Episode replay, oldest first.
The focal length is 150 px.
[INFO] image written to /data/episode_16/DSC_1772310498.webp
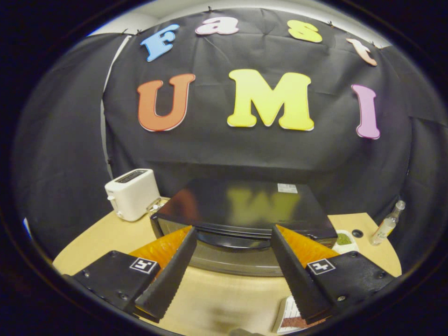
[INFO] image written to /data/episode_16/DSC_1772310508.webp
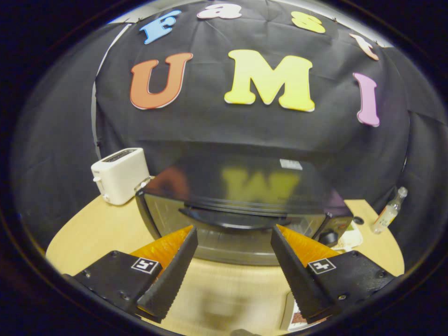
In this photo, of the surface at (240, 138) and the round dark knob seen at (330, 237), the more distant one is the surface at (240, 138).
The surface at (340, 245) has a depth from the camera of 250 mm.
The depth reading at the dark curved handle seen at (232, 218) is 165 mm.
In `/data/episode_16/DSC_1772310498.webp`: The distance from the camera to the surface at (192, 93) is 559 mm.
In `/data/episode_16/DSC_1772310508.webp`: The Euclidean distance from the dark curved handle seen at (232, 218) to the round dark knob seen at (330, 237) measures 158 mm.
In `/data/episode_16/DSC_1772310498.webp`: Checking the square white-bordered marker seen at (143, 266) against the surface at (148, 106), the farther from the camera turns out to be the surface at (148, 106).
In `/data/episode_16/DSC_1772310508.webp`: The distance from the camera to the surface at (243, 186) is 227 mm.
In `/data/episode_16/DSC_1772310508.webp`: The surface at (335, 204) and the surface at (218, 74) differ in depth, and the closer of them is the surface at (335, 204).
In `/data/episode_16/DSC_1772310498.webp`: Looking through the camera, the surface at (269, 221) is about 224 mm away.
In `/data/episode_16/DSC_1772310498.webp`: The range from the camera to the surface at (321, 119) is 478 mm.
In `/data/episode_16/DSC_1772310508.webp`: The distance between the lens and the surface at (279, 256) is 102 mm.
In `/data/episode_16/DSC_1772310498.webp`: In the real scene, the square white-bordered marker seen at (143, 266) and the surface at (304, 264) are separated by 102 mm, point to point.
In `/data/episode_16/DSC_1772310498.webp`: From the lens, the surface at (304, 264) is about 66 mm away.
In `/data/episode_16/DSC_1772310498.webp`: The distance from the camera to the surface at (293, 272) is 67 mm.
